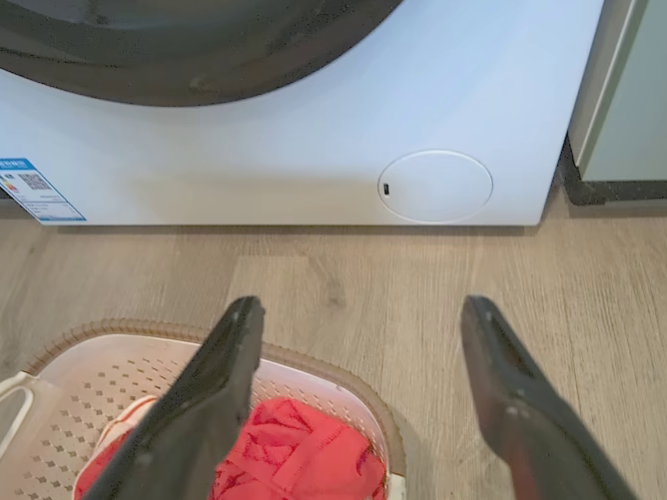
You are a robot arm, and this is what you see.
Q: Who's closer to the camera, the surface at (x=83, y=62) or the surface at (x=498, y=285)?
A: surface at (x=83, y=62)
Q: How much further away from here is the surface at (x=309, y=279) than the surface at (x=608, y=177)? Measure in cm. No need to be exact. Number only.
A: 10
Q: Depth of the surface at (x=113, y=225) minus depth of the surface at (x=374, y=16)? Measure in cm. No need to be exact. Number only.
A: 36
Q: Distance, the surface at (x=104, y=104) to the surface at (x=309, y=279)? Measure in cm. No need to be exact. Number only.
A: 27
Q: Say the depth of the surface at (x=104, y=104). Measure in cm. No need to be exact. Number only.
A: 43
